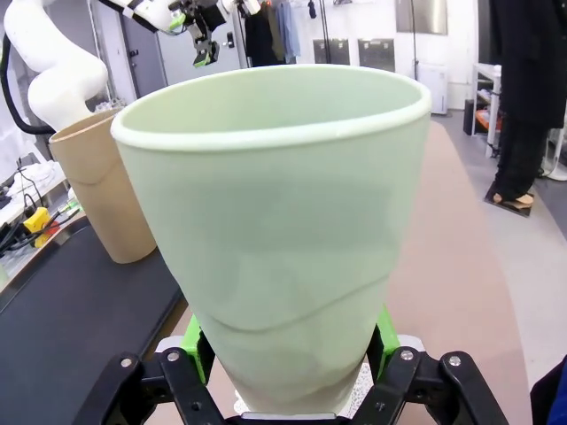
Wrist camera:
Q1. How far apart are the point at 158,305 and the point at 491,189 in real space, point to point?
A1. ~2.171 meters

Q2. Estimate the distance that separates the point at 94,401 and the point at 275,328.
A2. ~0.059 meters

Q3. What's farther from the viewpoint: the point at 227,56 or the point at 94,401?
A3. the point at 227,56

